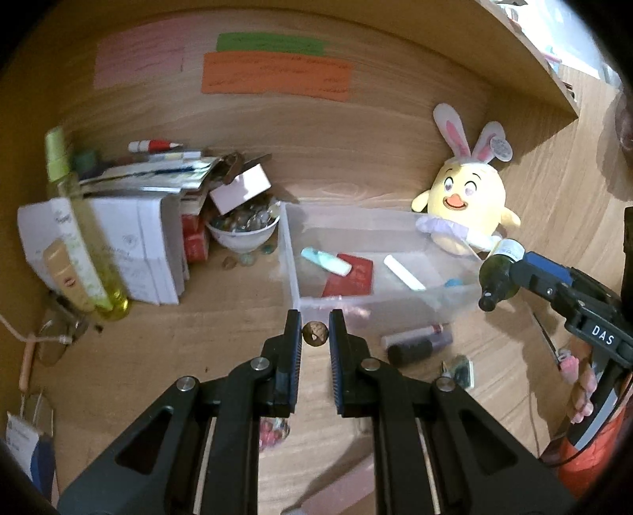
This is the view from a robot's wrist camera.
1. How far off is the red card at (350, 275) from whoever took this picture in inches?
12.2 inches or so.
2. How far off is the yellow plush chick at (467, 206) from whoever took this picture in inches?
13.4 inches or so.
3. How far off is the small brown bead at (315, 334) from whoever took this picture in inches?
4.6 inches or so.
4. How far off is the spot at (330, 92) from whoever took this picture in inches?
11.7 inches or so.
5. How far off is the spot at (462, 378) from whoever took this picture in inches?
7.7 inches or so.
